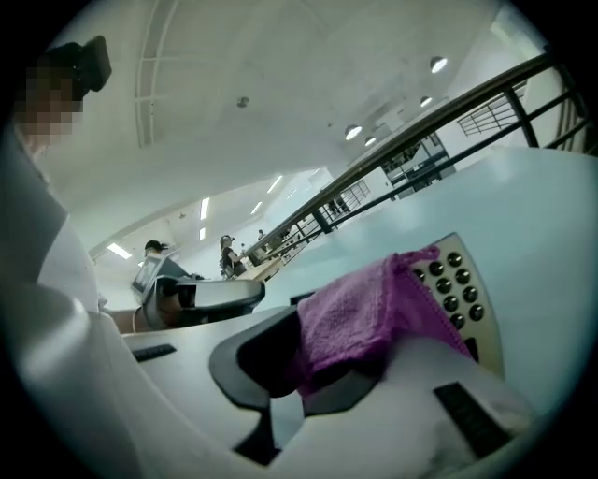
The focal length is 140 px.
excess range of the spot at pixel <277, 151> relative to the spot at pixel <229, 186> ... 2.6 ft
est. distance the spot at pixel <196, 122> to the spot at pixel <277, 151> ... 6.2 ft
the spot at pixel <196, 122> camera depth ... 5.8 ft
camera range to the spot at pixel <185, 136> ... 5.7 ft
camera-to-spot at pixel <258, 117> distance ... 7.9 ft
